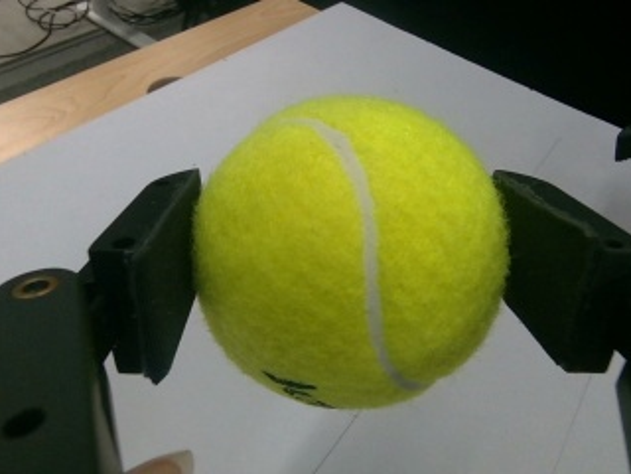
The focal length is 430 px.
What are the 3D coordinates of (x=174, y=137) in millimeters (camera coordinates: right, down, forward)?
(-112, -79, 341)

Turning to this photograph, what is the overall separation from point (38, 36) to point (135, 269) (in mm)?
2147

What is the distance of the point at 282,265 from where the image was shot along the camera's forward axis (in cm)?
7.8

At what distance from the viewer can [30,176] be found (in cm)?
30.1

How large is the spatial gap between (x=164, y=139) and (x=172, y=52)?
0.185 m

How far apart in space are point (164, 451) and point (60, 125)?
307mm

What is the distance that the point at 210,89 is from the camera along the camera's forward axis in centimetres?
38.6

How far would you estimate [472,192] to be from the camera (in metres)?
0.084

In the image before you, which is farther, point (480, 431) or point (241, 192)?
point (480, 431)

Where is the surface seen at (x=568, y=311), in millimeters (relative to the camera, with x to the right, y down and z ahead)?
(49, 14, 82)

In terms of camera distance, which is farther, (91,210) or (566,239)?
(91,210)

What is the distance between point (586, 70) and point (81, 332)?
2.732 feet

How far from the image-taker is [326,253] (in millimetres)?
76

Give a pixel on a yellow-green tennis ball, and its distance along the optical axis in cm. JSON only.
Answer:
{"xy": [351, 247], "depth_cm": 7.5}

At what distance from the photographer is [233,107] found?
373 mm

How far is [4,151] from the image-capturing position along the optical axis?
1.146ft

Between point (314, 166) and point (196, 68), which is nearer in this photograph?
point (314, 166)

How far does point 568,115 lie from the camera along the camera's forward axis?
1.392ft
